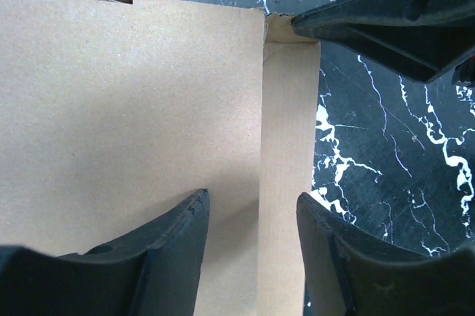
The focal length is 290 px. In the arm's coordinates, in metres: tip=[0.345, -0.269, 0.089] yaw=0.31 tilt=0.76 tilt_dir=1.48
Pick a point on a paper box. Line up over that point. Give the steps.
Paper box: pixel (144, 104)
Where the gripper would land: (247, 193)
Gap right in the picture ≈ -0.049 m
Gap up in the picture ≈ 0.046 m
Picture right, in the arm's axes = (cos(yaw), sin(yaw)) = (cos(0.31), sin(0.31)) = (0.952, 0.305)
Picture up, in the arm's axes = (-sin(yaw), cos(yaw)) = (-0.305, 0.952)
Move = gap right × picture right + gap up × picture up = -0.049 × (0.952, 0.305) + 0.046 × (-0.305, 0.952) = (-0.061, 0.029) m
Target = tip + move = (0.345, -0.269) + (-0.061, 0.029) = (0.284, -0.240) m
Distance to move = √((-0.061)² + 0.029²) = 0.068 m
Lined up already (within 0.02 m)? 0.068 ≥ 0.02, so no
